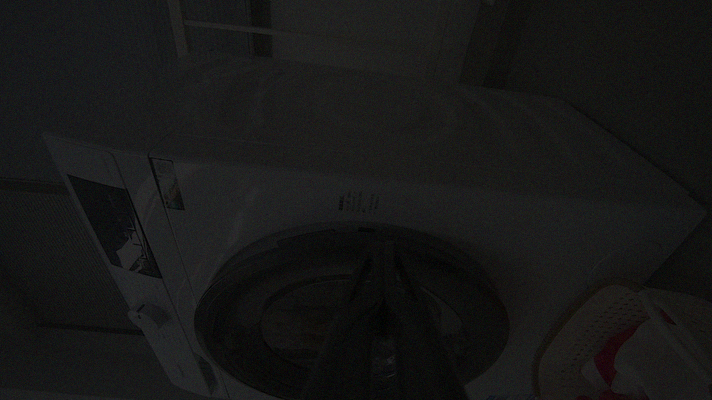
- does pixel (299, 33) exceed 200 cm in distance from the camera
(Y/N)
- N
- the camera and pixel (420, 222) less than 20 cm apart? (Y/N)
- N
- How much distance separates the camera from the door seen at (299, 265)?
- 38.6 cm
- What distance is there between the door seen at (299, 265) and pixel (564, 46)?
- 84.1 cm
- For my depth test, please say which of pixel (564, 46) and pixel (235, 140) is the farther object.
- pixel (564, 46)
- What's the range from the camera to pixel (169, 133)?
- 38.9 cm
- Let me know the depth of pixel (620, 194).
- 36.4 cm
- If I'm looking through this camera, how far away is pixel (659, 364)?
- 35.1 cm
